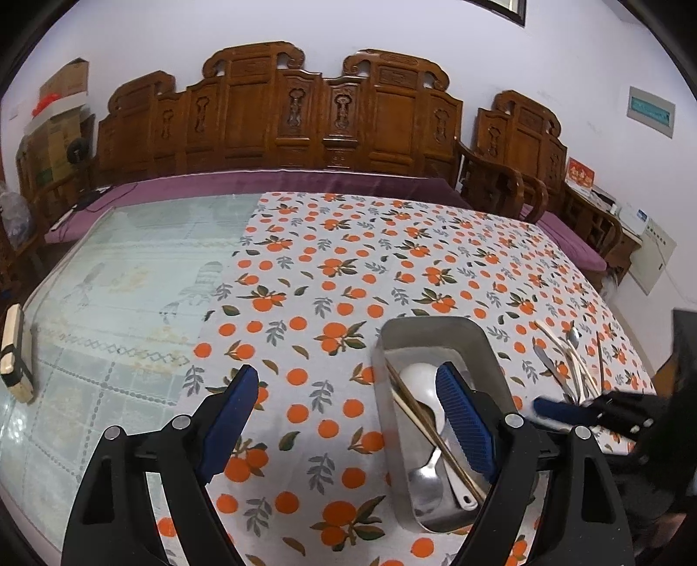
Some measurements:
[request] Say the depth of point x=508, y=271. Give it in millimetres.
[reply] 467 mm
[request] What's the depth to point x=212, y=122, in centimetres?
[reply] 99 cm
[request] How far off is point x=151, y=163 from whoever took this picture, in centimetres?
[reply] 102 cm
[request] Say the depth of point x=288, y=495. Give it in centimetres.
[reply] 18 cm
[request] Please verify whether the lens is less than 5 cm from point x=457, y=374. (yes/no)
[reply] no
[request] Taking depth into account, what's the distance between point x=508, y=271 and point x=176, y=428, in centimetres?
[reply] 56 cm
